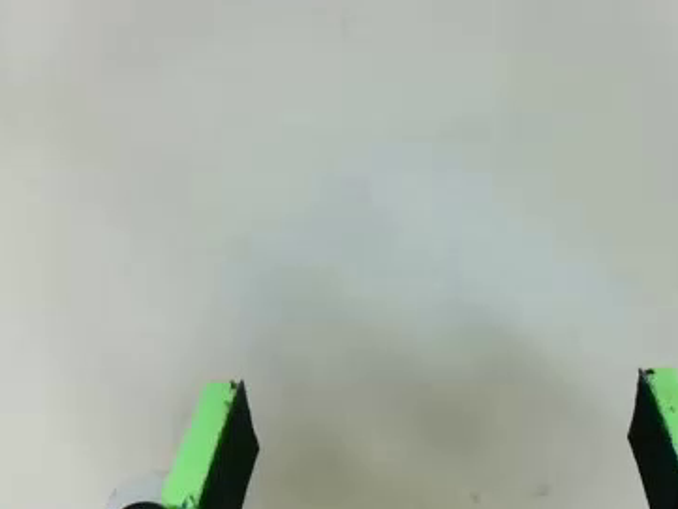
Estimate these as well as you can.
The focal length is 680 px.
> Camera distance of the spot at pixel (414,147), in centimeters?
25.3
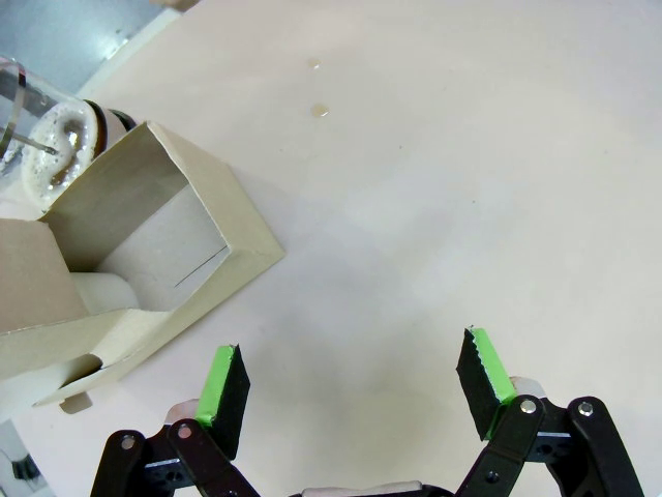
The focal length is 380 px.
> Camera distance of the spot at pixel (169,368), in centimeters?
25.8
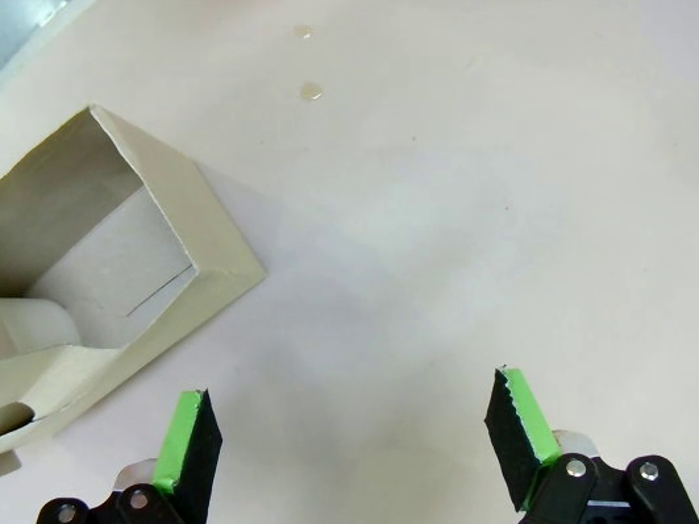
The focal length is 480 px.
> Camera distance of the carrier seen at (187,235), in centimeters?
17.1
